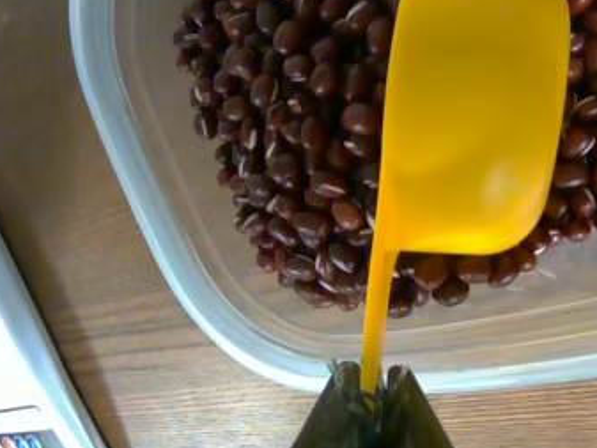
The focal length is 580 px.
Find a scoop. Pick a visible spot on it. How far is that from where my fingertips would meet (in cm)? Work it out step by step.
Where the fingertips would meet: pixel (380, 394), depth ≈ 9.5 cm
Scoop: pixel (482, 25), depth ≈ 9.6 cm
Ahead = object depth - fingertip depth = 9.6 - 9.5 = 0.1 cm
Right of the fingertips ≈ 1.7 cm
Down from the fingertips ≈ -6.1 cm
Distance = √(ahead² + right² + down²) = √(0.1² + 1.7² + (-6.1)²) = 6.3 cm
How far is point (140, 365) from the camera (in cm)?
27.6
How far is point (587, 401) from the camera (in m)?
0.18
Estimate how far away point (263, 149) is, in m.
0.13
